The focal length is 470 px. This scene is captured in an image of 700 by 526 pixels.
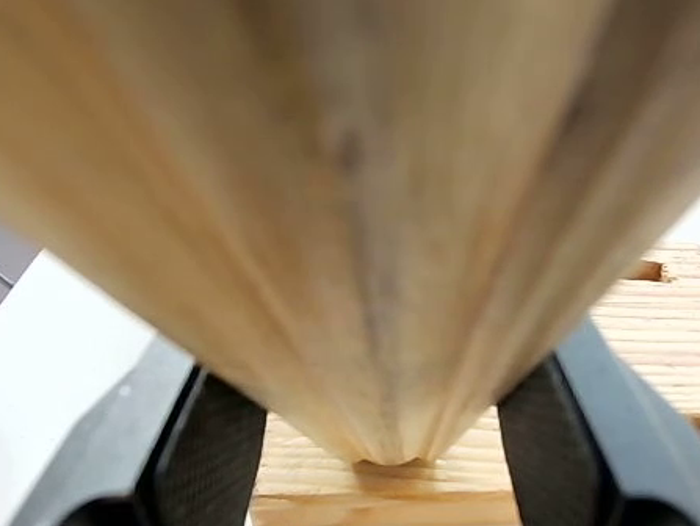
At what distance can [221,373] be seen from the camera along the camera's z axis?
69 millimetres

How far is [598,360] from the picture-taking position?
0.203 feet

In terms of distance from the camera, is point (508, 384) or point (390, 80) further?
point (508, 384)

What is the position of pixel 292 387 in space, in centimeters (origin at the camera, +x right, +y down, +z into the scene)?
(-0.8, 1.8, 7.0)

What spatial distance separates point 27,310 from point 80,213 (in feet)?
0.714

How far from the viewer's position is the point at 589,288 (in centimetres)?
5.7

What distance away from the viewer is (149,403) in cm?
6.4

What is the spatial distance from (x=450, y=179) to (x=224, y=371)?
1.69 inches

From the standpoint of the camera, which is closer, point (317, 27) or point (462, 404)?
point (317, 27)

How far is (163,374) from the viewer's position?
0.222ft

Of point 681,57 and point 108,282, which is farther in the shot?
point 108,282

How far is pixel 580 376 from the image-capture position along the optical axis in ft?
0.198

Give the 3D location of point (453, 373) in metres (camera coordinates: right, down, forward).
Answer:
(0.015, 0.016, 0.066)

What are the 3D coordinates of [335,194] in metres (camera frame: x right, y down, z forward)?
(-0.001, -0.007, 0.047)

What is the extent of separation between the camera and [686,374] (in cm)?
13.8

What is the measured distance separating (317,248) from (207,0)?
25 millimetres

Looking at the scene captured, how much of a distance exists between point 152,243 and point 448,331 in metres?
0.036

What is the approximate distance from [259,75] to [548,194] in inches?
1.15

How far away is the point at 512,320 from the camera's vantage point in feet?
0.193

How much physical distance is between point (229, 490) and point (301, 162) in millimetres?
52

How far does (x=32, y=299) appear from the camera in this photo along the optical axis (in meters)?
0.235
